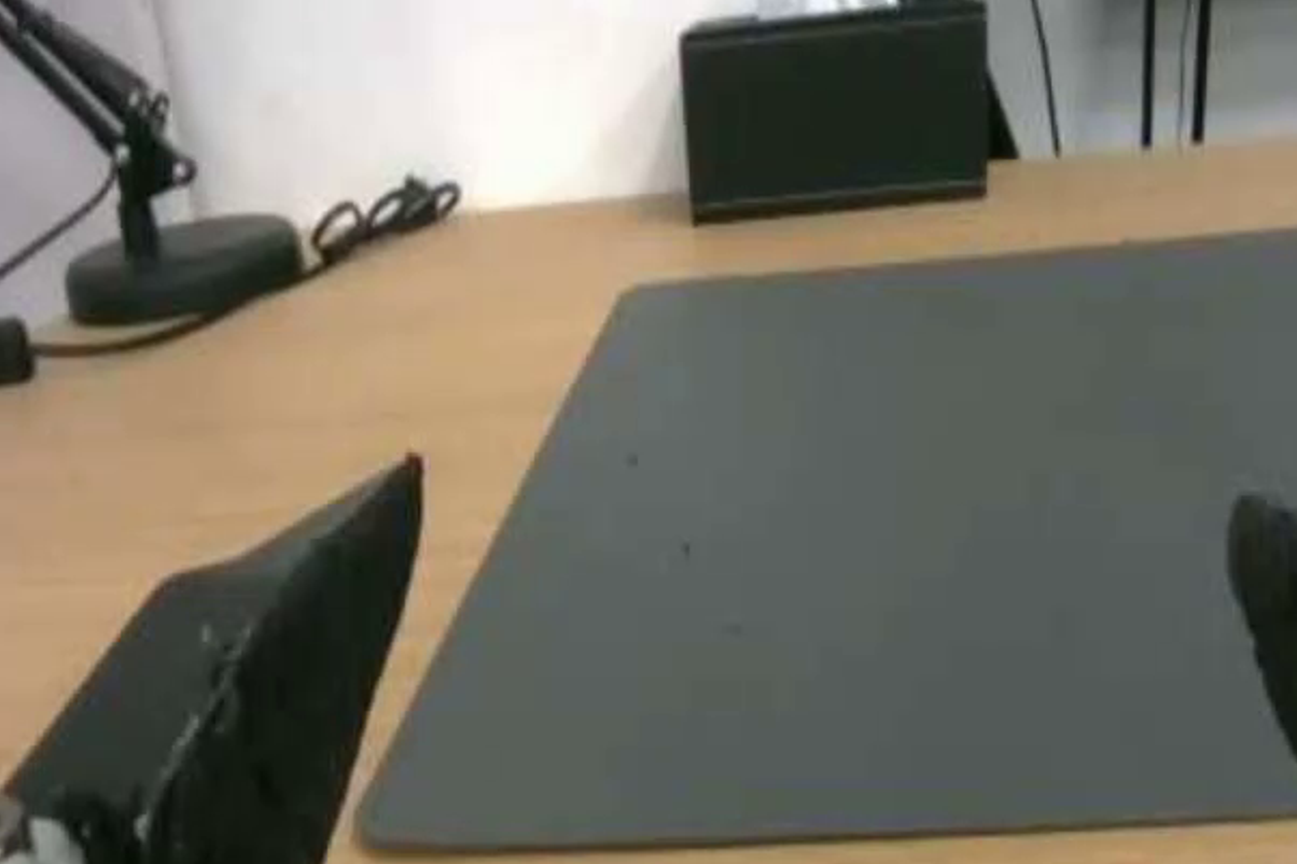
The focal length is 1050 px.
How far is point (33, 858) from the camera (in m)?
0.074
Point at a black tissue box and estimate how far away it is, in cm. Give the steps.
Pixel: (817, 115)
Edge pixels: (686, 123), (986, 95)
Span in pixels = √((986 - 686)² + (123 - 95)²) = 301 px
Physical span ≈ 19.9 cm
Depth = focal length × physical span / span in pixels = 1050 × 19.9 / 301 = 69.4 cm
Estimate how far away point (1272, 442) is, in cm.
35.8
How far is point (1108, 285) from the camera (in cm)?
51.3
